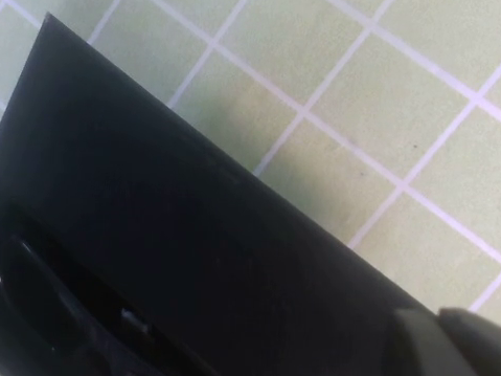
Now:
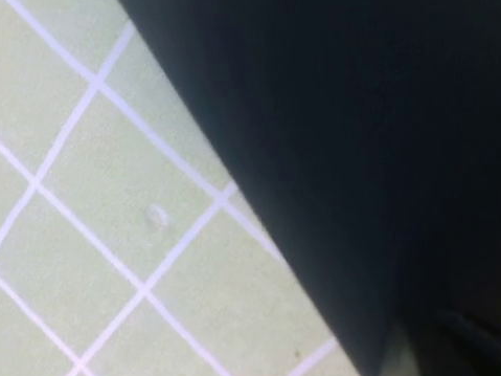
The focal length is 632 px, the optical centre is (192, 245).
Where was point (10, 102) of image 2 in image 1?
out of view
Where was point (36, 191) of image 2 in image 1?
out of view
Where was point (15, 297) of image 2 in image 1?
out of view
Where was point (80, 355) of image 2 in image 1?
out of view
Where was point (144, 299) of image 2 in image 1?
out of view
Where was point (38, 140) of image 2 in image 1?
out of view
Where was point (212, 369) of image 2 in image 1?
out of view
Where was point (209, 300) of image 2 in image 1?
out of view
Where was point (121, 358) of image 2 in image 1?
out of view
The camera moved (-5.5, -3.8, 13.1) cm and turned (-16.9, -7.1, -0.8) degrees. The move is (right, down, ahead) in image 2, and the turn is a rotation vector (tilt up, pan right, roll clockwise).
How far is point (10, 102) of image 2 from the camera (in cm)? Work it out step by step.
Same point in image 1: out of view, so can't triangulate
Depth: about 19.0 cm
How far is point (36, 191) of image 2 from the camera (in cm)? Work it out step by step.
Same point in image 1: out of view, so can't triangulate
Depth: about 19.5 cm
